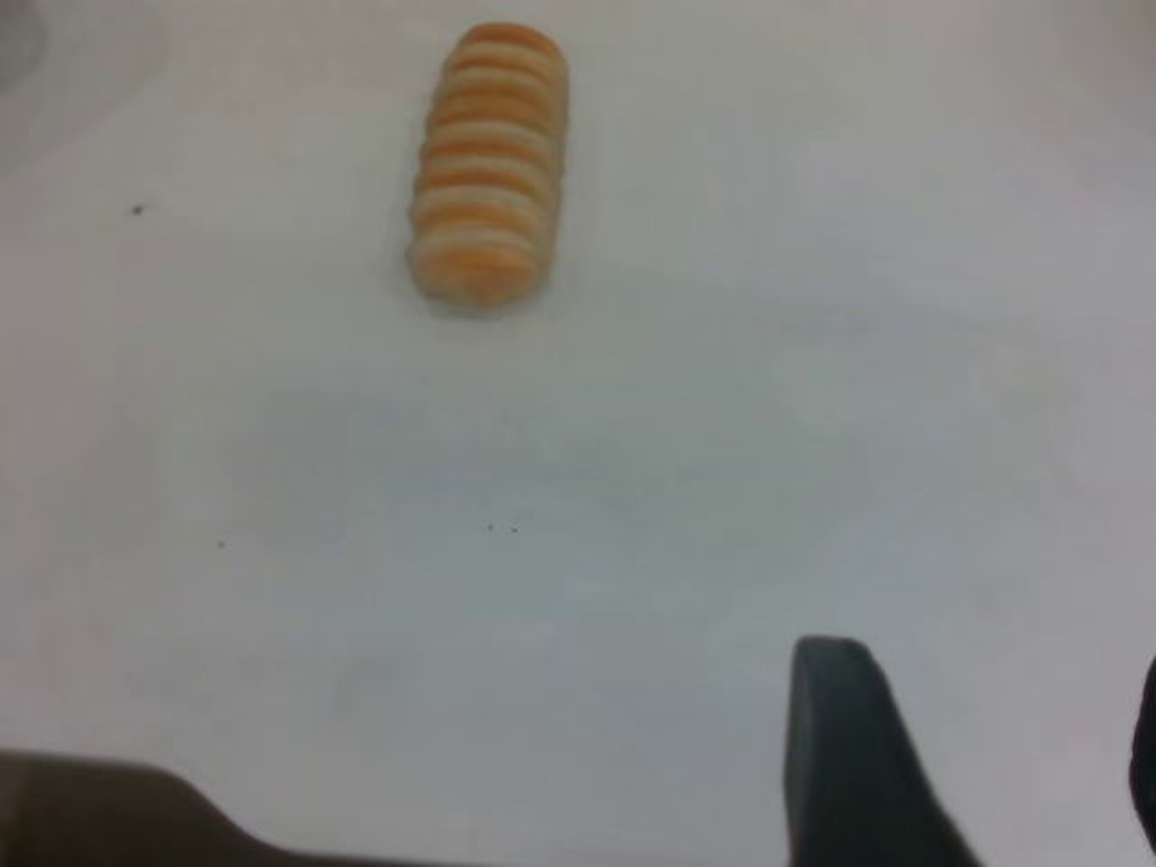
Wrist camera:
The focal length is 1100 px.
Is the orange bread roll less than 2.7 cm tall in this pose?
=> no
